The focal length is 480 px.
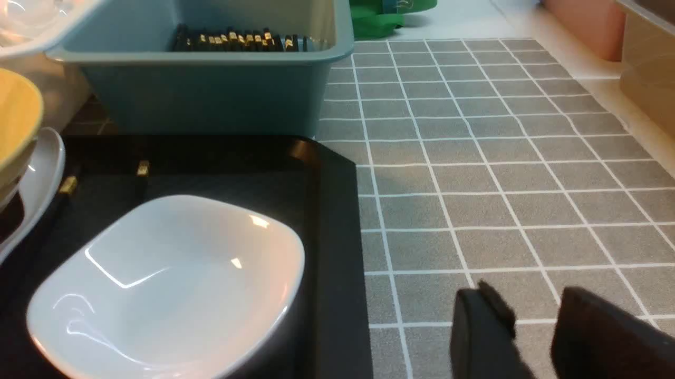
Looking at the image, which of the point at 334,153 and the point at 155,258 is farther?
the point at 334,153

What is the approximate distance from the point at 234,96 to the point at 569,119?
298 millimetres

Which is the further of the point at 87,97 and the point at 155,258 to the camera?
the point at 87,97

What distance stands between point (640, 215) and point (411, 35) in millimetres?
346

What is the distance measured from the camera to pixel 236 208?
28.8 cm

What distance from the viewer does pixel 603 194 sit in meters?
0.357

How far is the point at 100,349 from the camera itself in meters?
0.229

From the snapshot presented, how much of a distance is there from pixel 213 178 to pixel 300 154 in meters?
0.069

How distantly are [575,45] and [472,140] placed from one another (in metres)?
0.266

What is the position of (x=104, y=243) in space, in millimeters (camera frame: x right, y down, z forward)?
(-135, 25, 268)

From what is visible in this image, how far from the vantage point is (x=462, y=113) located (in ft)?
1.451

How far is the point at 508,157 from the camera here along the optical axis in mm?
390

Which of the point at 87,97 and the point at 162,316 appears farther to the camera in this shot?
the point at 87,97

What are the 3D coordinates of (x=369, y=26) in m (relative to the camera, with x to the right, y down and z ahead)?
(0.026, -0.203, 0.565)

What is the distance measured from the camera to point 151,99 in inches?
14.16

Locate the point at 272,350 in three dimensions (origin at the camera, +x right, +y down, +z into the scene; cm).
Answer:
(-3.8, 7.8, 24.6)

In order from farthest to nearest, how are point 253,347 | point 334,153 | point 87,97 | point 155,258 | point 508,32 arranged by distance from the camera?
point 508,32, point 87,97, point 334,153, point 155,258, point 253,347

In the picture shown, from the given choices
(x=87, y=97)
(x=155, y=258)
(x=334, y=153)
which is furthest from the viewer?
(x=87, y=97)

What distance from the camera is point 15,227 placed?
1.016ft

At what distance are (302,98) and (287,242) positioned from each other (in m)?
0.145

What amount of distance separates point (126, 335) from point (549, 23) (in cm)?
60.9

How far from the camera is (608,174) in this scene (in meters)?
0.376

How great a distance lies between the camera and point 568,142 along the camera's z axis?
40.9 cm
